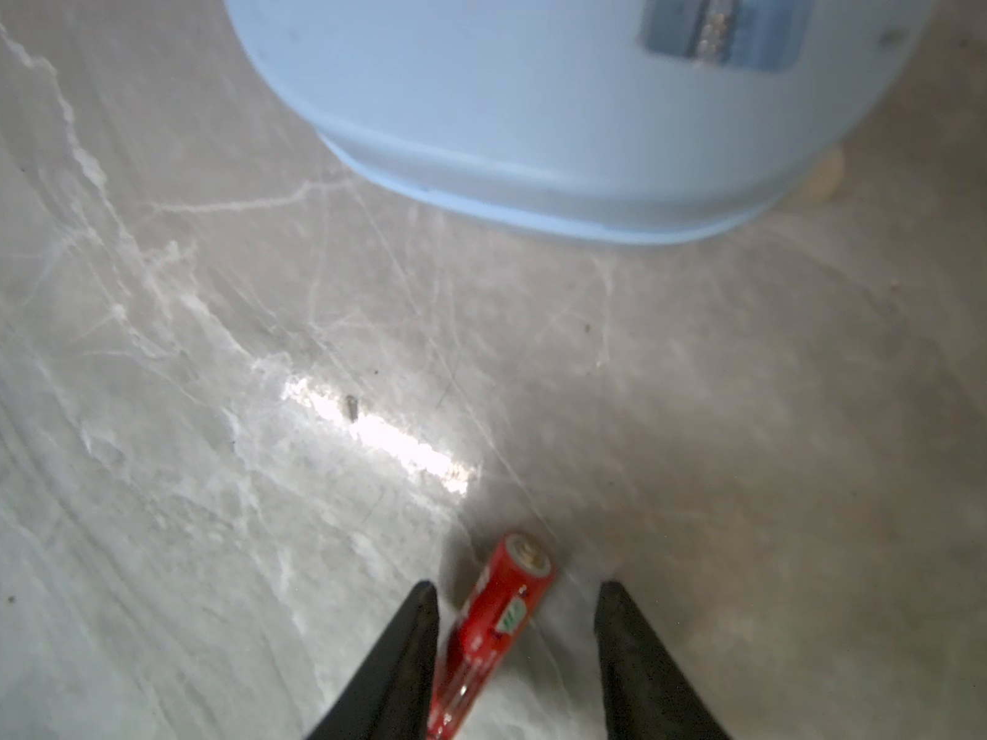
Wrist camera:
The end effector points straight at the light-blue alarm clock located at column 564, row 115 after shifting 6 millimeters to the right and 91 millimeters up.
Measured from the fingertips, the red battery located at column 501, row 634 is 6 millimeters away.
